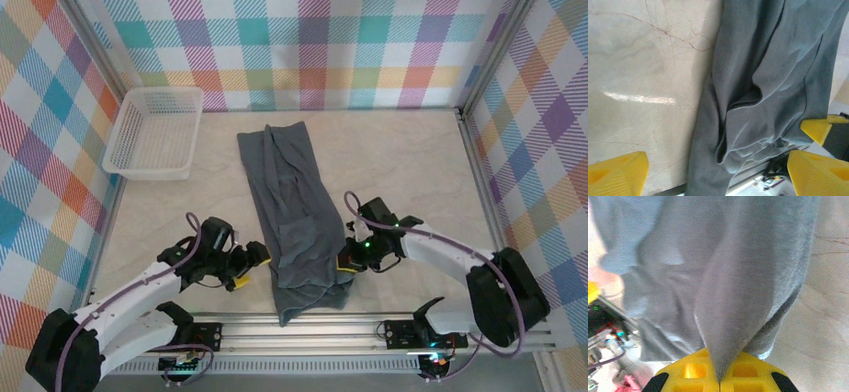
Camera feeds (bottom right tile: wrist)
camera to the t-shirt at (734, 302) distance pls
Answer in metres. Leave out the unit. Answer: 0.081
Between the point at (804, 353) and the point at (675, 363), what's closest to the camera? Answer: point at (675, 363)
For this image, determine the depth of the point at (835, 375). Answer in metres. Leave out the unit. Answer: 0.097
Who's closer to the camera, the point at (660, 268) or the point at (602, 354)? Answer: point at (660, 268)
